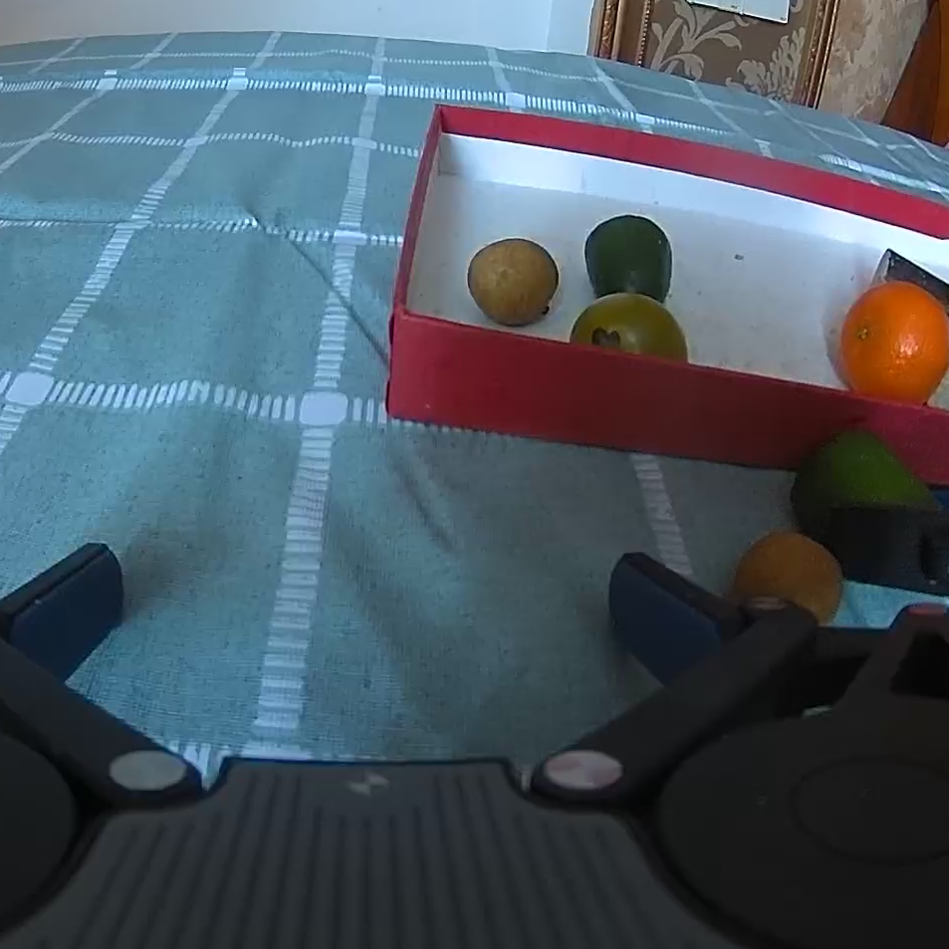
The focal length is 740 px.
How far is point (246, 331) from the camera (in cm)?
23.2
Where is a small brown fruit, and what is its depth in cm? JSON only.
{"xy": [511, 275], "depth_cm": 22.4}
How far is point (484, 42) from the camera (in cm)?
83.7
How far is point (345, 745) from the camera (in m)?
0.127
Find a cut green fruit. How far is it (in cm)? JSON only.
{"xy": [626, 248], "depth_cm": 23.4}
